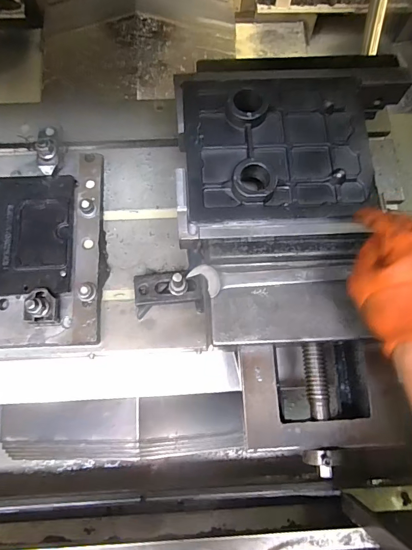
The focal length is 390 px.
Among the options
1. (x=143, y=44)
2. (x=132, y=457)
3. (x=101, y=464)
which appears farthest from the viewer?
(x=143, y=44)

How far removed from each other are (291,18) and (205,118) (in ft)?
3.754

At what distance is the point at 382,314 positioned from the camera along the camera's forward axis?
1.188 feet

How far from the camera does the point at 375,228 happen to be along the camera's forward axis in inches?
15.80

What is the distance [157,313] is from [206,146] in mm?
297

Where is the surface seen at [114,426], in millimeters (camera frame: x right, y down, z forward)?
(-206, 339, 878)

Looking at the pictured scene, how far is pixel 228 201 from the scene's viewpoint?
516 mm

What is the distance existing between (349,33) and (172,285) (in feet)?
4.499

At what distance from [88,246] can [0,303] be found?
17.5 cm

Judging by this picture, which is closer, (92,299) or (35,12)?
(92,299)

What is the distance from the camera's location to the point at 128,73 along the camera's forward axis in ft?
3.701

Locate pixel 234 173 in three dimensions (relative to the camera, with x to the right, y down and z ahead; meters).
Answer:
(0.038, -0.135, 0.521)

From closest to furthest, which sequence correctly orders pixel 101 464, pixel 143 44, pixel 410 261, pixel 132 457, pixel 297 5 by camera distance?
pixel 410 261 < pixel 132 457 < pixel 101 464 < pixel 143 44 < pixel 297 5

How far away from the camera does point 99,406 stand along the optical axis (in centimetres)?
89.2

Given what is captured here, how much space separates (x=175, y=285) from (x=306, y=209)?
0.786 ft

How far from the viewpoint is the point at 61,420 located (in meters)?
0.904

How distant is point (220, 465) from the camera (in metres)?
1.018

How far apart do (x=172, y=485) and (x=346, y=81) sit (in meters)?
0.929

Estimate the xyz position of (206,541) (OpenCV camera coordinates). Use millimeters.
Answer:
(0, 538, 790)

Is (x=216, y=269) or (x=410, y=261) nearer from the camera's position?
(x=410, y=261)

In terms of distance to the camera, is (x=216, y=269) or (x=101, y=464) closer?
(x=216, y=269)

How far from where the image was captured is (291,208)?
1.696ft

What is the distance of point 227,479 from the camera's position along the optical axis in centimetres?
97.8
